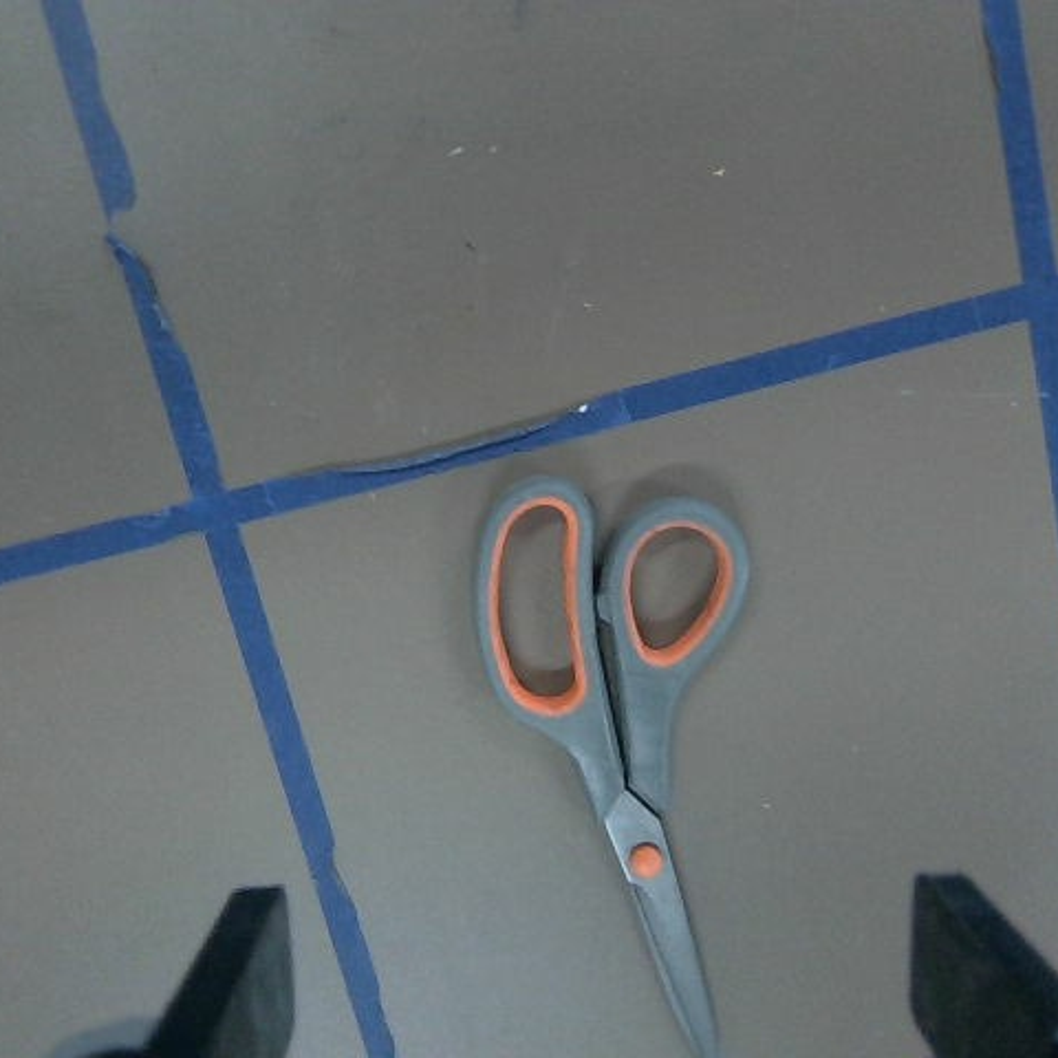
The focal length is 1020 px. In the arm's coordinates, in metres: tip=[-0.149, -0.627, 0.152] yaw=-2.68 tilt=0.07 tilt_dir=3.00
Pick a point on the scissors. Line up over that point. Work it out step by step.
Scissors: at (613, 717)
Spot straight below the gripper: (536, 664)
Gap right in the picture ≈ 0.022 m
Gap up in the picture ≈ -0.017 m
Picture right, in the arm's axes = (cos(yaw), sin(yaw)) = (cos(-2.68), sin(-2.68)) = (-0.895, -0.445)
Picture up, in the arm's axes = (-sin(yaw), cos(yaw)) = (0.445, -0.895)
Move = gap right * picture right + gap up * picture up = 0.022 * (-0.895, -0.445) + (-0.017) * (0.445, -0.895) = (-0.027, 0.005) m
New position = tip + move = (-0.149, -0.627) + (-0.027, 0.005) = (-0.176, -0.622) m
Distance to move = sqrt((-0.027)^2 + 0.005^2) = 0.027 m
Lined up to begin with (within 0.02 m)? 0.027 >= 0.02, so no
